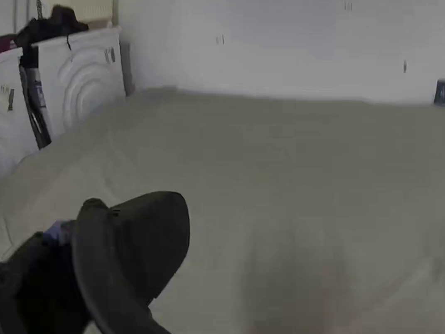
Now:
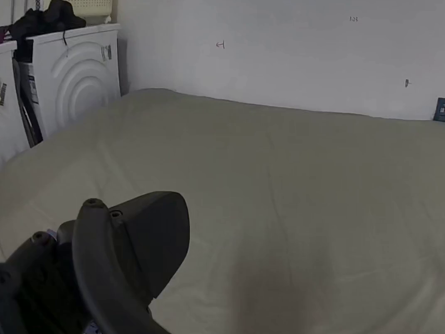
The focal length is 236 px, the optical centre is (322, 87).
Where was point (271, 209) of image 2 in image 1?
[273, 188]
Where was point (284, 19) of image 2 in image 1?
[281, 11]
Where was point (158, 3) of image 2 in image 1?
[158, 4]
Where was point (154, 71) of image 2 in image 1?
[157, 71]
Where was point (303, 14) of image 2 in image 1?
[299, 5]
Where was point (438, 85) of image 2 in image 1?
[436, 68]
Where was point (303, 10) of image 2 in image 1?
[298, 1]
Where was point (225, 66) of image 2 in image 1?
[226, 60]
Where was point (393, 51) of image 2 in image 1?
[389, 36]
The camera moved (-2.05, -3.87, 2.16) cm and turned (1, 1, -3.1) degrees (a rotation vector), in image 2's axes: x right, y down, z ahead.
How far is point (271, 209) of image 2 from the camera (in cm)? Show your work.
Same point in image 1: (273, 188)
Lens distortion: too large to triangulate
Depth by eye ≈ 47.8 cm
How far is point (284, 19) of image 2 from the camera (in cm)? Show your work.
Same point in image 1: (281, 11)
Lens distortion: small
With the camera's turn undone = (281, 11) rotated by (-1, -1, 3.1) degrees = (281, 13)
Disparity in y = 13 - 19 = -6 px, too small to triangulate
Depth by eye ≈ 111.1 cm
